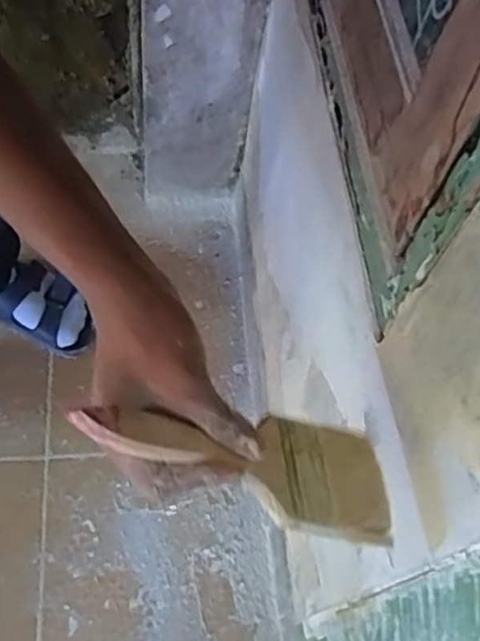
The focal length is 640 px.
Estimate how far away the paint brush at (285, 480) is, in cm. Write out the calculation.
Opposite edges: (68, 419), (384, 482)
True size across the view ≈ 17.4 cm
Size in the image = √((384 - 68)² + (482 - 419)²) = 322 px
Distance from the camera = focal length · true size / size in the image = 640 · 17.4 / 322 = 34.6 cm
